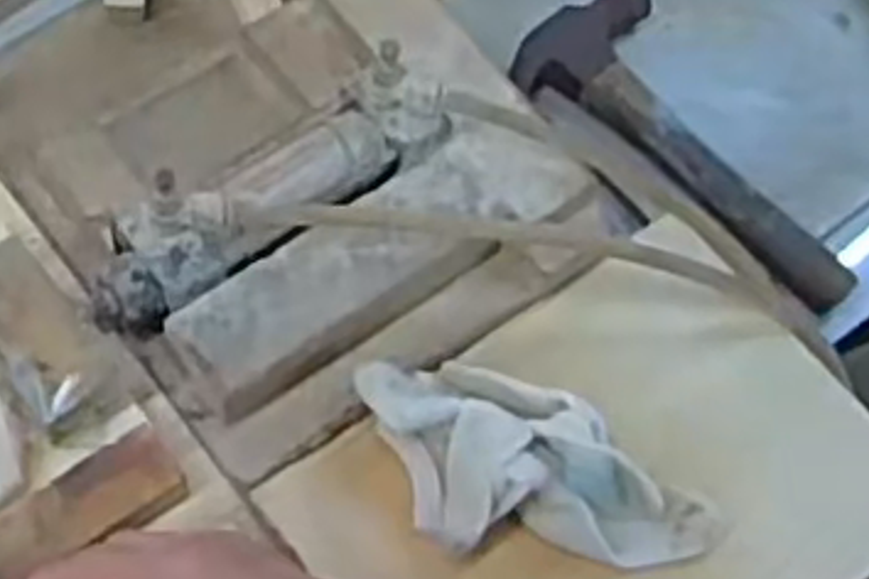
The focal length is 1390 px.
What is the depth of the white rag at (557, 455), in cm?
55.5
